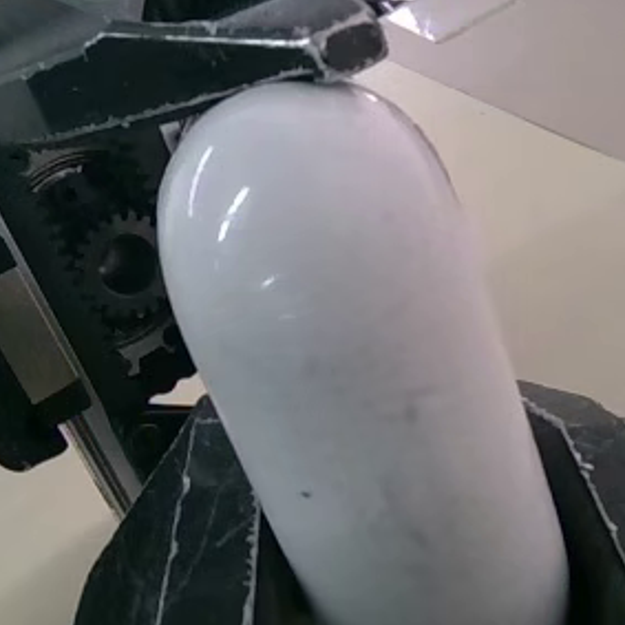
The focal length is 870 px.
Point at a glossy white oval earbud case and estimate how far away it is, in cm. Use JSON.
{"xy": [334, 310], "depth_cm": 6.2}
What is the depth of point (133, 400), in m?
0.127
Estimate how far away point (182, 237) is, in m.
0.066
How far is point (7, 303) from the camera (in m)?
0.119
